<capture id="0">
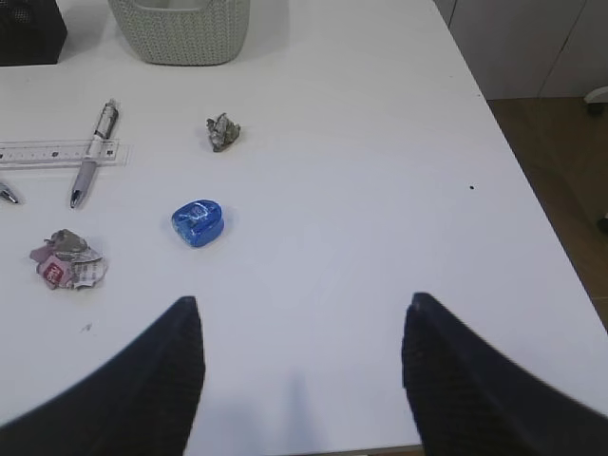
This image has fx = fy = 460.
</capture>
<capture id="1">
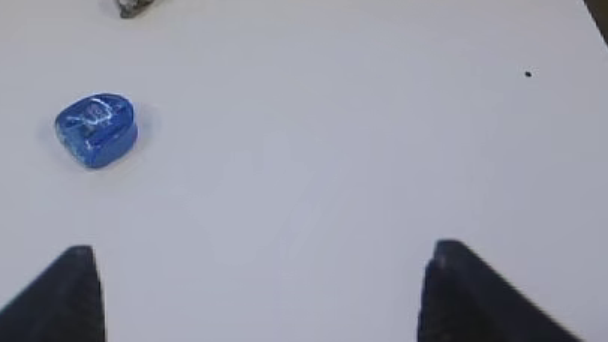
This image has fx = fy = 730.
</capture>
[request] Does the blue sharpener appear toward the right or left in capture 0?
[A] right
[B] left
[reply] [B]
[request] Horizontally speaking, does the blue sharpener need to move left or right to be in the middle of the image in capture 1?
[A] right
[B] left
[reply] [A]
